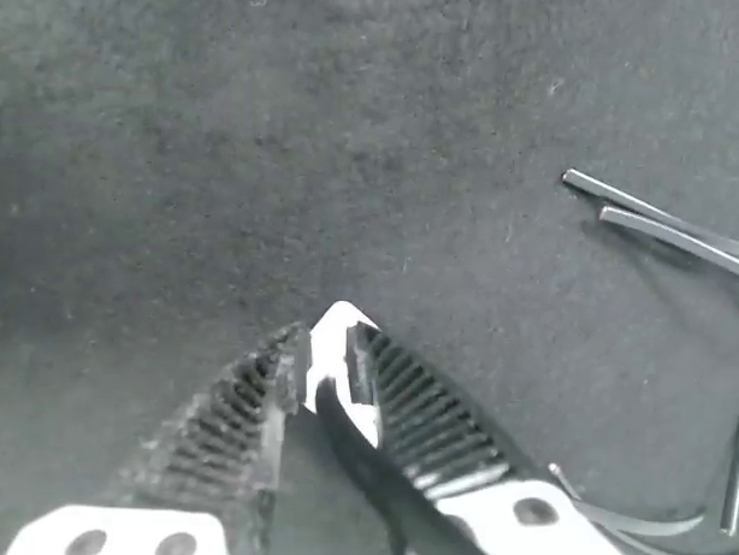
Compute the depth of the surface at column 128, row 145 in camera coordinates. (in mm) 150 millimetres
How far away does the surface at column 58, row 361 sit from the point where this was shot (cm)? 15.2 centimetres
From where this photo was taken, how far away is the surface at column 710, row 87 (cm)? 20.4 centimetres
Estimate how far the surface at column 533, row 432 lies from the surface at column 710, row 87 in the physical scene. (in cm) 14.4 centimetres
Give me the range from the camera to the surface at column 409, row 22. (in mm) 168 millimetres
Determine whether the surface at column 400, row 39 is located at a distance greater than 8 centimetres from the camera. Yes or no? yes
